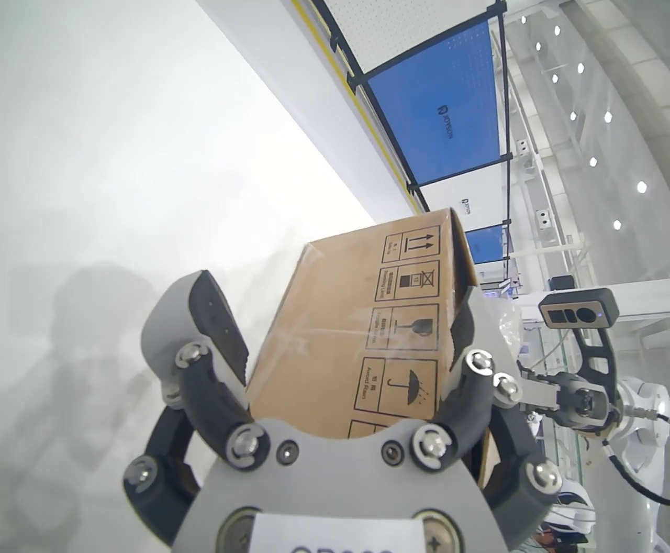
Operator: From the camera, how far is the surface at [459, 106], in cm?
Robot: approximately 215 cm
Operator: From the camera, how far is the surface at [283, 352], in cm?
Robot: approximately 22 cm
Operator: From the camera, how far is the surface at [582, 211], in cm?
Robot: approximately 696 cm
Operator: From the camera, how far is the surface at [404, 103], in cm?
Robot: approximately 218 cm
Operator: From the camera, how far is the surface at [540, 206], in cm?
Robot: approximately 657 cm
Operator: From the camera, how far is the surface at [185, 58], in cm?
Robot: approximately 19 cm
